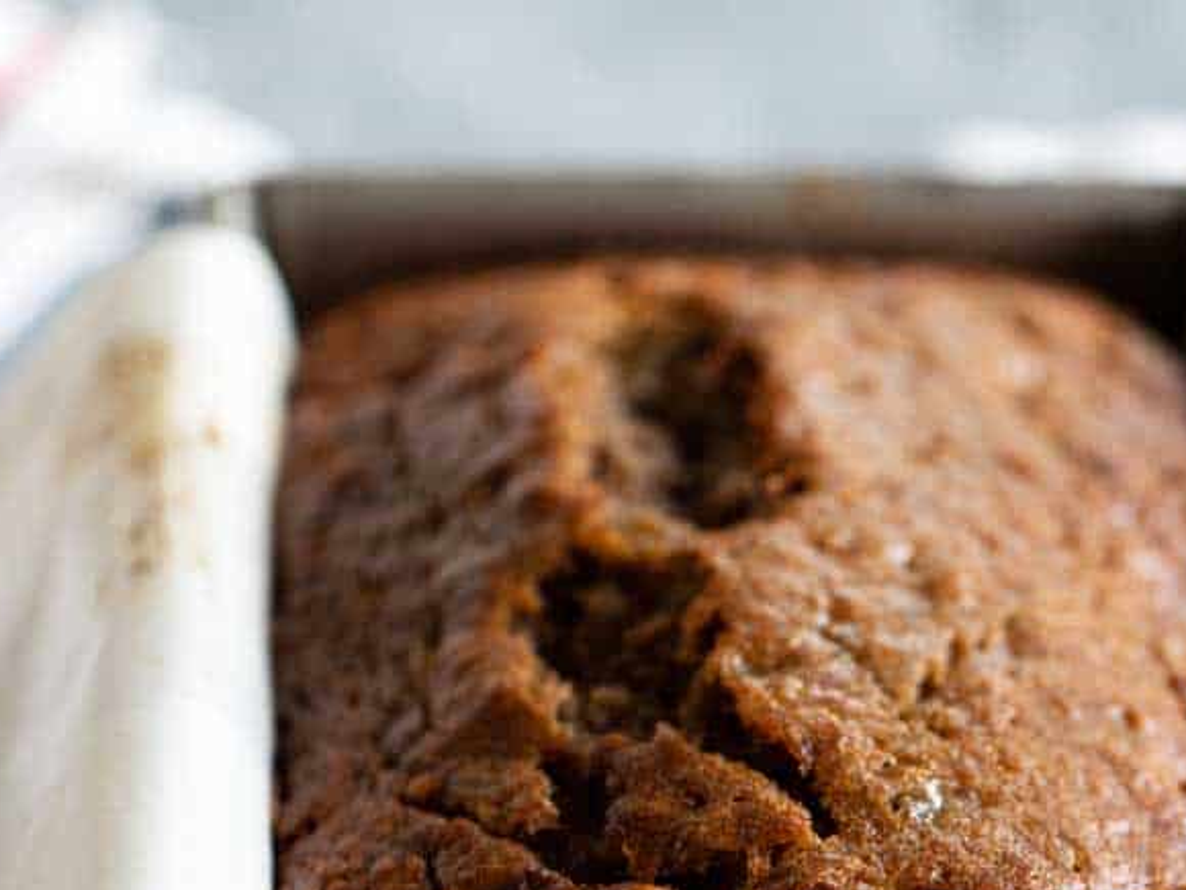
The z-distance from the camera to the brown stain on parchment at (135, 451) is 48.1 centimeters.
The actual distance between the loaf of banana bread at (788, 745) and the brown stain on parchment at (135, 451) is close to 9.9 centimeters.
